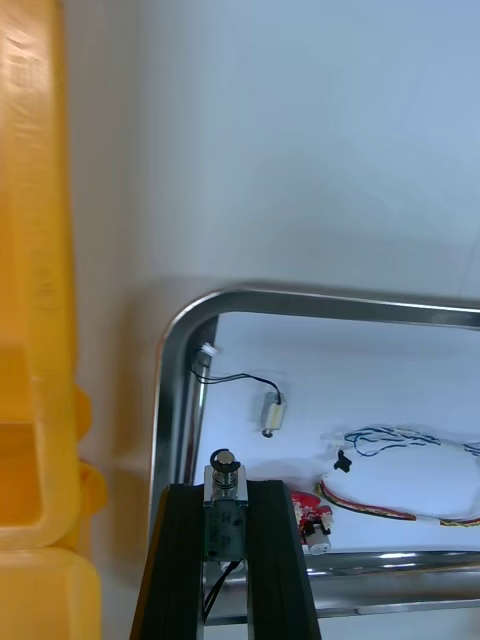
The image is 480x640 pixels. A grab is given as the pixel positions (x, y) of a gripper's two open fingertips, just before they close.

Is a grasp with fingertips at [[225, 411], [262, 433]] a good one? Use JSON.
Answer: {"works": false, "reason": "slips"}

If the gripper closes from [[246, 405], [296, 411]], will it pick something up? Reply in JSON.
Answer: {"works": true}

